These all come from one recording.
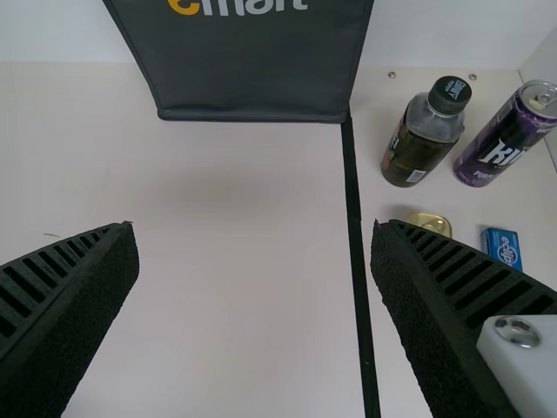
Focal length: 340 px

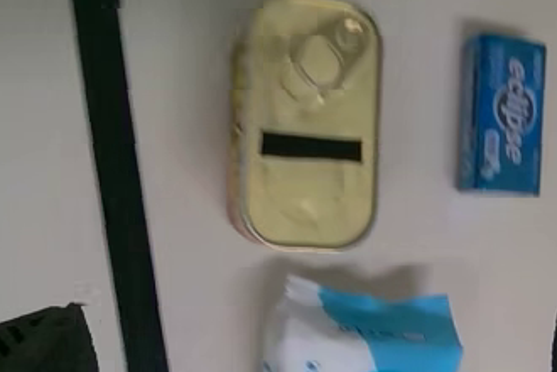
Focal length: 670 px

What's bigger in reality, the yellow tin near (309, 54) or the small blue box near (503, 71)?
the yellow tin
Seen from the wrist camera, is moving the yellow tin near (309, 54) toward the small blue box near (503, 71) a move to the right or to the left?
right
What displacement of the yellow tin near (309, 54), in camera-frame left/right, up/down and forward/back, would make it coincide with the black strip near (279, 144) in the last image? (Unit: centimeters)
left: 1.3 cm / down: 3.6 cm / forward: 0.2 cm
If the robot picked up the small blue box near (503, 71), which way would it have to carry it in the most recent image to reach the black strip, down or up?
down
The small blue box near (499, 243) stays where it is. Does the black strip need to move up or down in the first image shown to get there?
down
